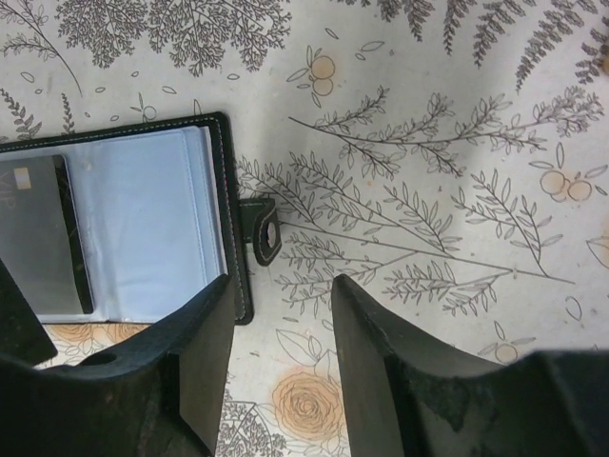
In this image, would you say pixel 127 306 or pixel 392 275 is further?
pixel 127 306

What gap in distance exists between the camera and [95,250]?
207mm

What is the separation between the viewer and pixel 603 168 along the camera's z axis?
165mm

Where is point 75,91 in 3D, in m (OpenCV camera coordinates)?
(-0.116, -0.069, 0.202)

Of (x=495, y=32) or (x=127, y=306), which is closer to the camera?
(x=495, y=32)

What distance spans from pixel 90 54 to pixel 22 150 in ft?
0.20

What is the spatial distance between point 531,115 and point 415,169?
48 mm

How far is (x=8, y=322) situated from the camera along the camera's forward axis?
0.18m

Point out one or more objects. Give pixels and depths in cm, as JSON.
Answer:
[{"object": "strap", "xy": [263, 230], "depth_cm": 18.0}]

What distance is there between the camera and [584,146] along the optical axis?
165 millimetres

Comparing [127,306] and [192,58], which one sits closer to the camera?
[192,58]

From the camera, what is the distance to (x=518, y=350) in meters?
0.18

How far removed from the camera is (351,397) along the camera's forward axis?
10.7 cm

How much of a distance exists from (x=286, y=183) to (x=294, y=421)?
125 millimetres

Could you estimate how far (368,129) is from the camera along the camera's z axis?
0.18m

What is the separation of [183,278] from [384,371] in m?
0.15

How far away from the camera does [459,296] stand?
0.18m

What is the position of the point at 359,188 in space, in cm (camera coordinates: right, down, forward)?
(2.4, -1.7, 18.4)
